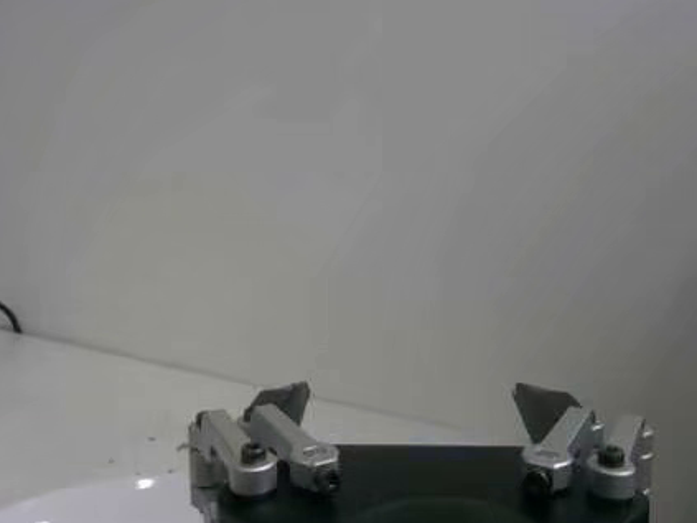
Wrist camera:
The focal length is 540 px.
### Quick one: depth of the spot at pixel 277,482?
1) 0.15 m
2) 0.04 m
3) 0.27 m
4) 0.08 m
1

### What is the true 3D distance from the spot at pixel 411,134 to the spot at pixel 45,150?
1) 0.42 m
2) 0.27 m
1

### Estimate how far from the lens the spot at pixel 371,33 is.
1) 0.55 m
2) 0.25 m
3) 2.55 m
4) 1.18 m
1

